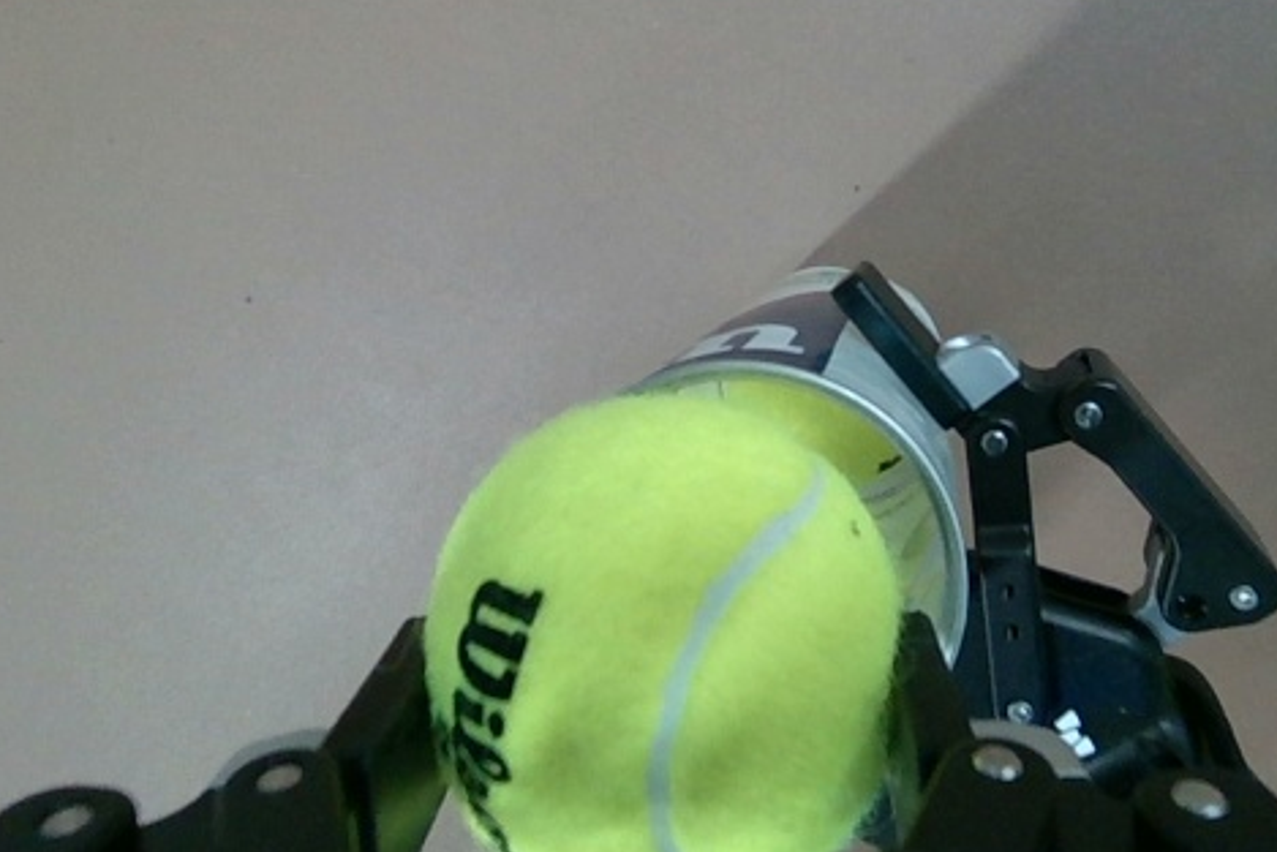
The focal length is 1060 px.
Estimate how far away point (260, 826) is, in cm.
10.3
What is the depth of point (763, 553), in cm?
12.4
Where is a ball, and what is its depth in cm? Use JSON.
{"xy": [665, 651], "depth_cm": 11.8}
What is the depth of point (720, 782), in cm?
11.9
